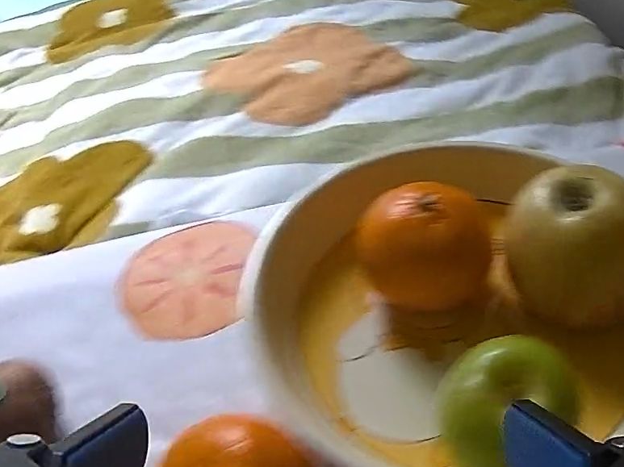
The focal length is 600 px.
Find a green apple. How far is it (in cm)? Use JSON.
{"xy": [503, 371], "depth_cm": 19.1}
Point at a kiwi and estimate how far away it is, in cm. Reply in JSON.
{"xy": [10, 397], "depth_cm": 22.5}
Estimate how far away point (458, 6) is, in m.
0.921
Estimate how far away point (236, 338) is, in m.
0.280
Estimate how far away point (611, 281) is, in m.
0.226
